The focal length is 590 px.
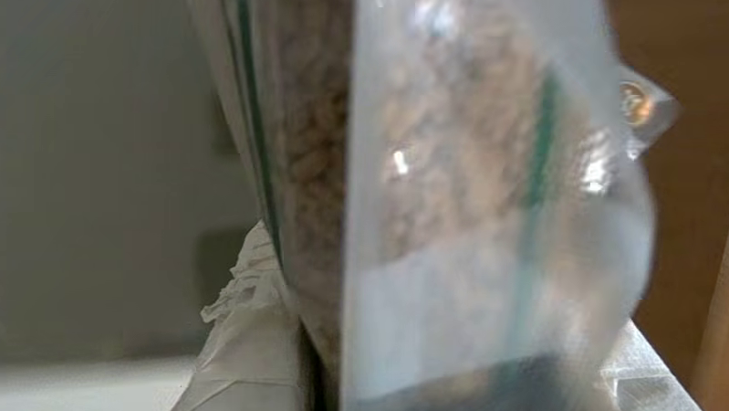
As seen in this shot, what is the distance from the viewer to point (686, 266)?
23.6 cm

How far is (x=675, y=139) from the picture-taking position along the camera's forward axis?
0.250m

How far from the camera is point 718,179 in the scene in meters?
0.235

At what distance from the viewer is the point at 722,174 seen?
0.769ft
